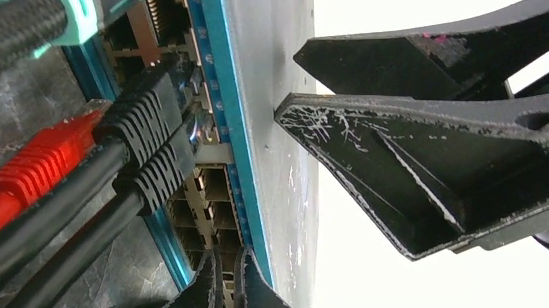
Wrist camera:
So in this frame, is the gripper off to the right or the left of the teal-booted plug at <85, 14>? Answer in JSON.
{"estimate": "right"}
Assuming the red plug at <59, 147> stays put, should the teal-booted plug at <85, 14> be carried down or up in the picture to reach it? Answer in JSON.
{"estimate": "down"}
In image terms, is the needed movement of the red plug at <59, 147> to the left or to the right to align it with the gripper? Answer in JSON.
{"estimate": "right"}
